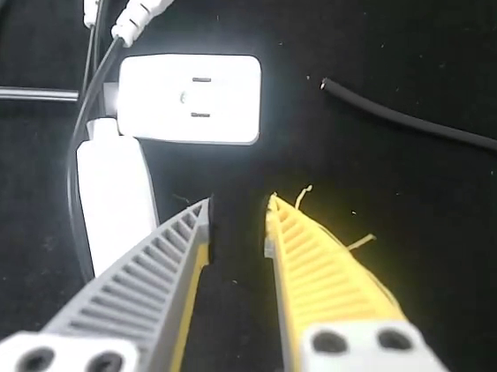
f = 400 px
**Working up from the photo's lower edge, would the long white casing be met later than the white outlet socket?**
No.

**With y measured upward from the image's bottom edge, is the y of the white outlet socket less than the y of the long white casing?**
No.

